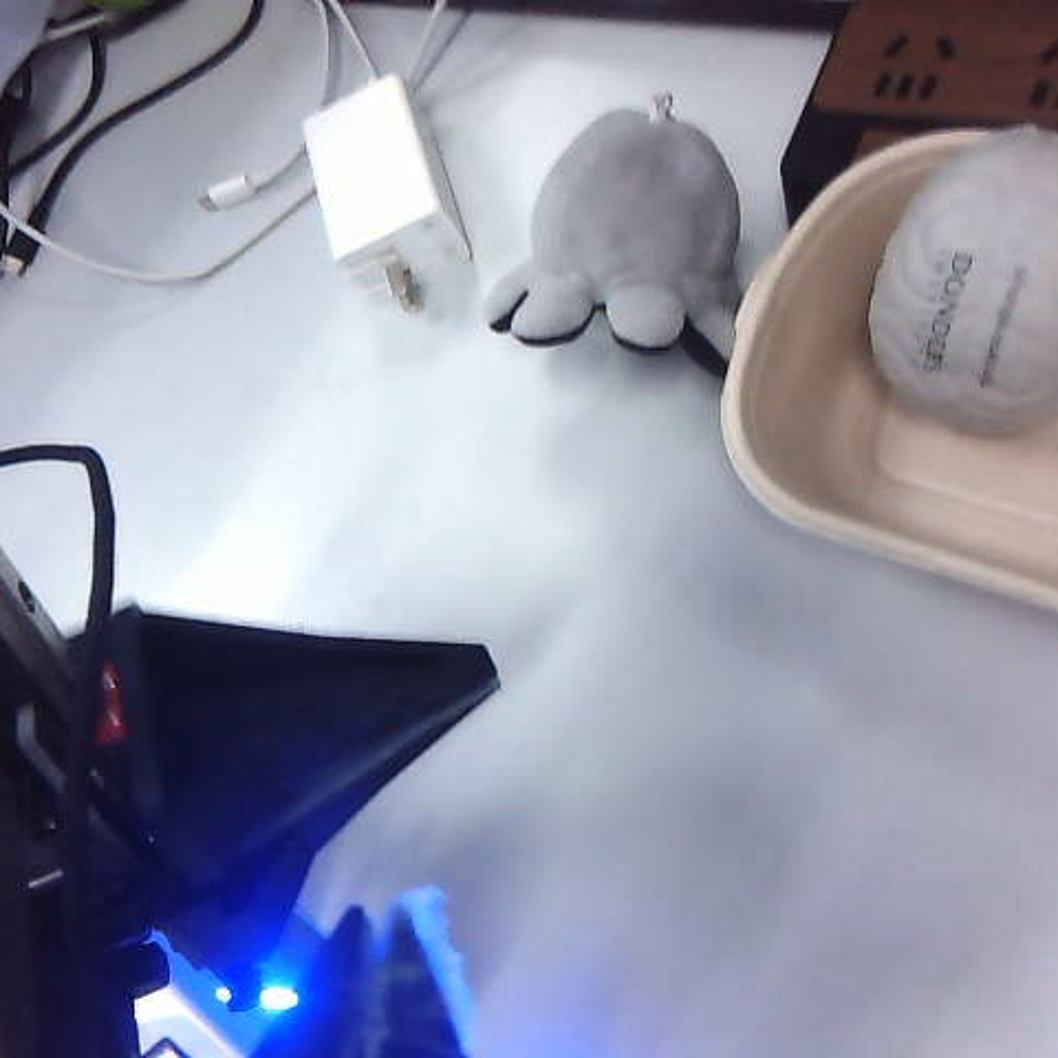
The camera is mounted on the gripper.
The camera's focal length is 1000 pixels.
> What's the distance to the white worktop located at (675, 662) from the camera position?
Looks like 30 cm.
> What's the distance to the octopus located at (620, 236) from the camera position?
Looks like 27 cm.
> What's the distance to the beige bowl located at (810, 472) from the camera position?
Looks like 28 cm.
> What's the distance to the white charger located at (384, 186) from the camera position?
Looks like 35 cm.
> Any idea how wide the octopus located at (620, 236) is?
Looks like 6 cm.
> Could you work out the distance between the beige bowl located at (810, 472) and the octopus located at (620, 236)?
Somewhere around 8 cm.
